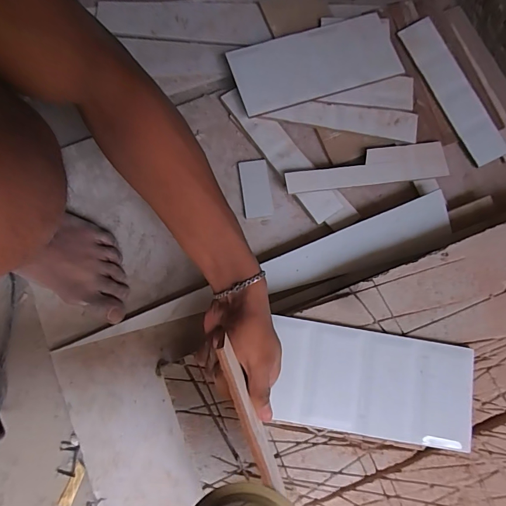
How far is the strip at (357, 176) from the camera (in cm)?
54.4
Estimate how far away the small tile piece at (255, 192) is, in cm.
55.8
